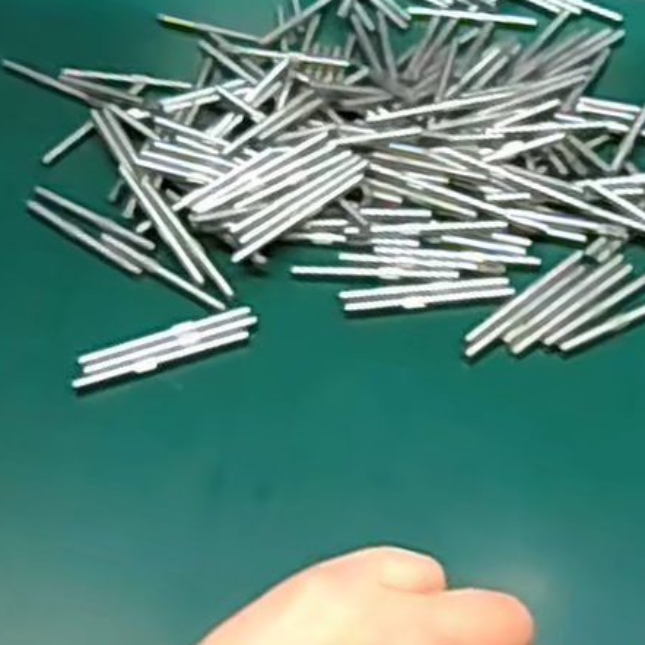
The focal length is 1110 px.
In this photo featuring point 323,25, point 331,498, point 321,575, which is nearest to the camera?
point 321,575

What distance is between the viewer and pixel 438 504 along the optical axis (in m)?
0.46

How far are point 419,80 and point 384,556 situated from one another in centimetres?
37.8

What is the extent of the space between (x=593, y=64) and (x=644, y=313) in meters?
0.19

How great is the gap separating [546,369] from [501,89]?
7.20 inches

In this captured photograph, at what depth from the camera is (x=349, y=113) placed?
0.58 m

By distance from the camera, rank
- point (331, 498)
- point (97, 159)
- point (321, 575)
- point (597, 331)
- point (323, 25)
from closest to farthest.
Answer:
point (321, 575), point (331, 498), point (597, 331), point (97, 159), point (323, 25)

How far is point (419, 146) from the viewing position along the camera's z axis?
0.57 meters

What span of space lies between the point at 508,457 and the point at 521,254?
0.366 ft

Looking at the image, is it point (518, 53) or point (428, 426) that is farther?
point (518, 53)

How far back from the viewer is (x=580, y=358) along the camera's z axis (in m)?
0.50

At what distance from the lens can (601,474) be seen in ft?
1.54

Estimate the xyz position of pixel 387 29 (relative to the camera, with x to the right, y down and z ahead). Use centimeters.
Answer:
(4.0, -17.8, 66.2)

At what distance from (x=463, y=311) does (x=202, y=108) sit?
0.19 m

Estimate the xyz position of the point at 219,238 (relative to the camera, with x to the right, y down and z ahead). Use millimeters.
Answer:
(-50, -41, 542)

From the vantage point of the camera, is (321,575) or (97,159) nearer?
(321,575)

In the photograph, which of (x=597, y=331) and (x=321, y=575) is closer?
(x=321, y=575)

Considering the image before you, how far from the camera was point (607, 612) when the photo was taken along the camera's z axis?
1.441 feet

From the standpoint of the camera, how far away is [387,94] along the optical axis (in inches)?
23.51

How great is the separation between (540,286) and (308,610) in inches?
11.15

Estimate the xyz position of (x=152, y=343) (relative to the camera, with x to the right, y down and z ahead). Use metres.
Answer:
(-0.076, 0.009, 0.504)

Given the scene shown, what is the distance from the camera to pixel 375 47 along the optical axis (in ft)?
2.14

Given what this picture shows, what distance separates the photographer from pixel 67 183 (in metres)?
0.58
